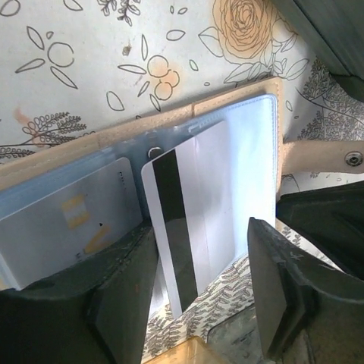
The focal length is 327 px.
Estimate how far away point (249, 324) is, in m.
0.221
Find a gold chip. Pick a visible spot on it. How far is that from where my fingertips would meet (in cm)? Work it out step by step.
Where the fingertips would meet: pixel (204, 226), depth ≈ 14.9 cm
Gold chip: pixel (74, 212), depth ≈ 11.7 cm
Forward = object depth - fingertip depth = 11.7 - 14.9 = -3.2 cm
Right of the fingertips ≈ -4.6 cm
Down from the fingertips ≈ -0.9 cm
Straight-line distance = √(forward² + right² + down²) = √((-3.2)² + (-4.6)² + (-0.9)²) = 5.7 cm
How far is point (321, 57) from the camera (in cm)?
17.1
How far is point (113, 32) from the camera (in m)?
0.114
